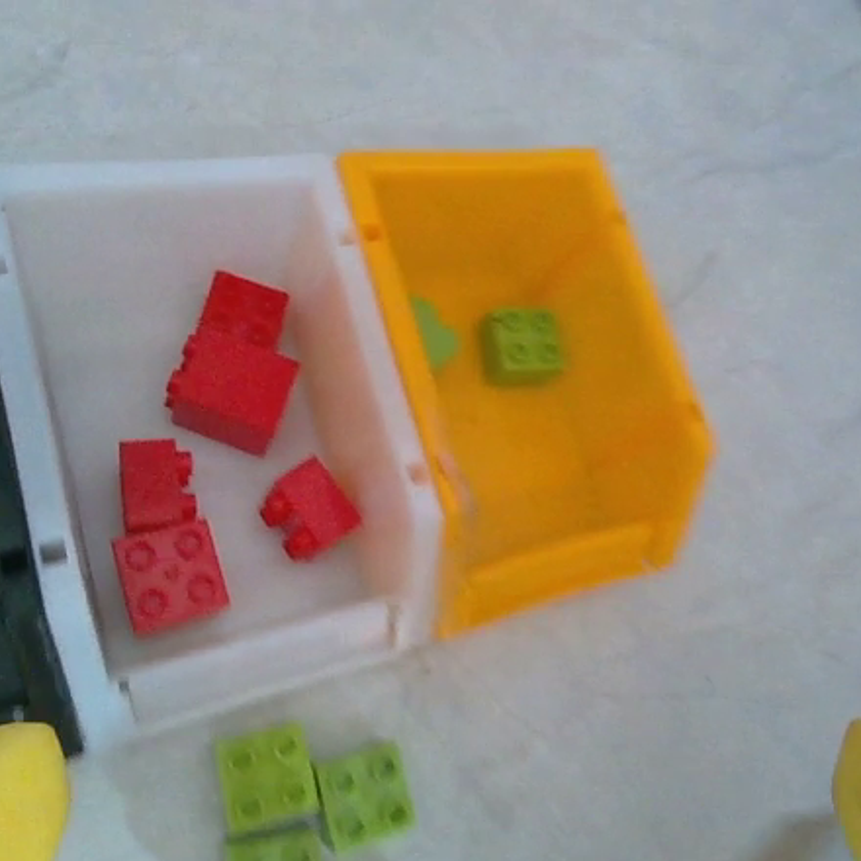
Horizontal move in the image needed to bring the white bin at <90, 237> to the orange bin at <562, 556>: right.
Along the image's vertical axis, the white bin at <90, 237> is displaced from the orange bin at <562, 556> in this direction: up.
